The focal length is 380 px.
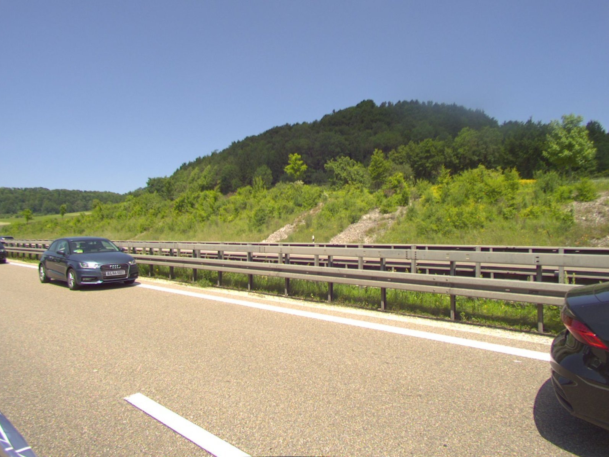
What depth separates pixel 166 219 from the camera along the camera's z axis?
67.4 meters

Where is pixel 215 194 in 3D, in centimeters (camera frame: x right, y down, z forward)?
(-1412, -517, 5977)

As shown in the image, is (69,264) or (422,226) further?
(422,226)

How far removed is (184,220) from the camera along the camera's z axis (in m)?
60.1

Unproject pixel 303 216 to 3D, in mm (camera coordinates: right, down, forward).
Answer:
(-203, -1485, 46275)

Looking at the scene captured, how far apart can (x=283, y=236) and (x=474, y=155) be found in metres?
56.7

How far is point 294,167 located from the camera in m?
54.5

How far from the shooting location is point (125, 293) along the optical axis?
9.40 metres

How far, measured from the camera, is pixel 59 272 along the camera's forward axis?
10424 millimetres

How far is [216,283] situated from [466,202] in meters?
27.8

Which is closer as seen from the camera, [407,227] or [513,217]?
[513,217]

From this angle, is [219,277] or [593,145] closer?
[219,277]

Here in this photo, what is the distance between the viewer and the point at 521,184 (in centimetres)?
3456

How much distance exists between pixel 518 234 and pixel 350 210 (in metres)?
16.3

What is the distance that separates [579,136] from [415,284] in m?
33.8

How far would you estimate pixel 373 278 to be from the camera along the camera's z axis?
289 inches

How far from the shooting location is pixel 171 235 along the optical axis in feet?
177

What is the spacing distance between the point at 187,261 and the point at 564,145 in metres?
33.6

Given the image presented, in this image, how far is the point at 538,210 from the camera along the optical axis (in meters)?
28.1

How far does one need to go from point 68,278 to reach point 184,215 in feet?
185

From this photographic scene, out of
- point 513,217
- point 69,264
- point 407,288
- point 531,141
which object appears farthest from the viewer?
point 531,141

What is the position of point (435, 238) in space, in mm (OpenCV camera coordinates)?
(10045, 776, 29609)

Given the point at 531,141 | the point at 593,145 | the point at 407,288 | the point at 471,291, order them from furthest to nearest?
1. the point at 531,141
2. the point at 593,145
3. the point at 407,288
4. the point at 471,291
